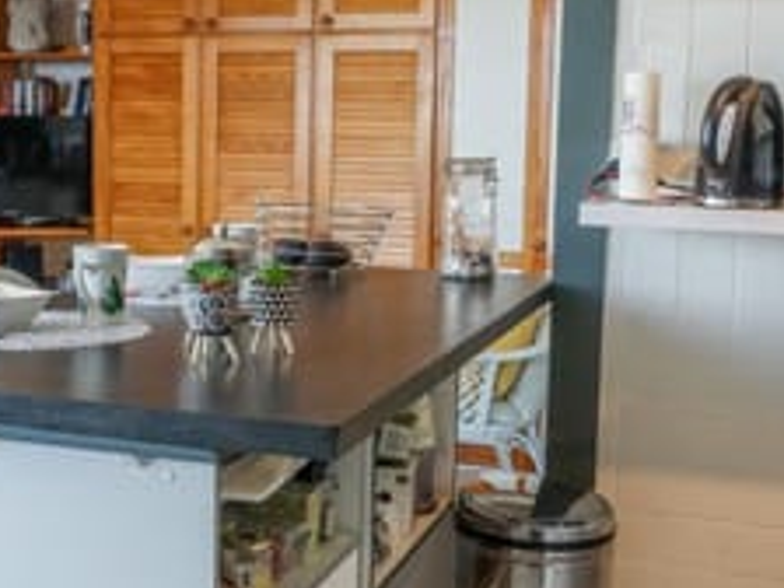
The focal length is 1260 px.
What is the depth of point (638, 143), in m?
2.268
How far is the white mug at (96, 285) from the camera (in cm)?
189.8
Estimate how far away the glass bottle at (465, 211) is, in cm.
253.5
